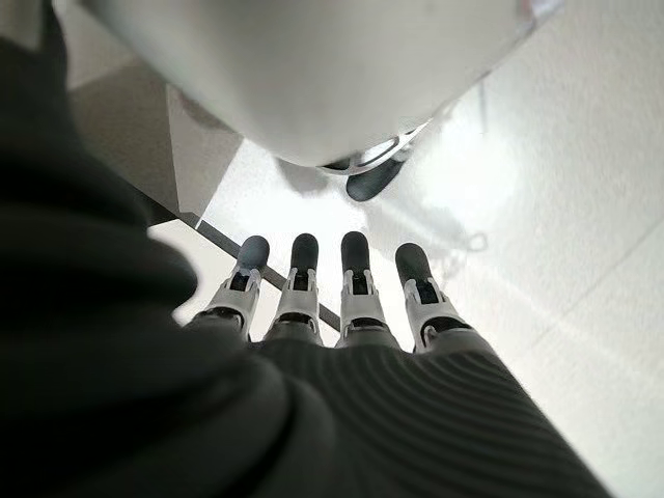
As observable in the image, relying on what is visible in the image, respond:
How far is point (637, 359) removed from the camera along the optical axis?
559mm

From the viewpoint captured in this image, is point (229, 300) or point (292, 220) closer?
point (229, 300)

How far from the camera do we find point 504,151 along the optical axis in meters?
0.528

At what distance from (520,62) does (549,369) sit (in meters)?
0.559

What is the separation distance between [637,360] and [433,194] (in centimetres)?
49.0

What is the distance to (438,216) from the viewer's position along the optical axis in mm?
580

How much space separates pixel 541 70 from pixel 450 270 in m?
0.355

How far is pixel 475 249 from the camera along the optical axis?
57.8 cm

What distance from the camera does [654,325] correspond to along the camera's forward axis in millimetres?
539

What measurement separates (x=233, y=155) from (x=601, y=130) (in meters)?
0.639

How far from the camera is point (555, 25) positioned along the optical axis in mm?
469

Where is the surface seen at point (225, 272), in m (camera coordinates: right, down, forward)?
(-0.145, 0.039, 0.568)

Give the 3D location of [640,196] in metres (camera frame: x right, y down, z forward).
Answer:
(0.549, -0.089, 0.496)

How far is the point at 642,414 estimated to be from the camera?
1.904 ft

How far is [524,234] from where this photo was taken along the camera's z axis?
55.3 cm

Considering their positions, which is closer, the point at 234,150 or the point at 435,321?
the point at 435,321

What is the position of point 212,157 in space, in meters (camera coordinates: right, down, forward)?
(-0.195, -0.198, 0.653)

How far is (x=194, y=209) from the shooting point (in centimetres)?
67.8

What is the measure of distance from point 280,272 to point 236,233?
0.131 meters

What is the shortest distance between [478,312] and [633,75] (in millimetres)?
450

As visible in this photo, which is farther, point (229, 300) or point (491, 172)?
point (491, 172)
